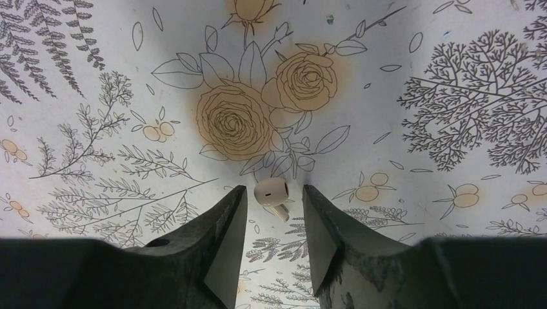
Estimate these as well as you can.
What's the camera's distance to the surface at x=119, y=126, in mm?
152 mm
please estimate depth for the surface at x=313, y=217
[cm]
11.1 cm
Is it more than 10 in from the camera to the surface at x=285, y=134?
no
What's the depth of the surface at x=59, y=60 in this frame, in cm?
13.7 cm
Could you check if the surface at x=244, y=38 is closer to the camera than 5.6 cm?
no
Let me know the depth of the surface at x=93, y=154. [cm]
16.7 cm
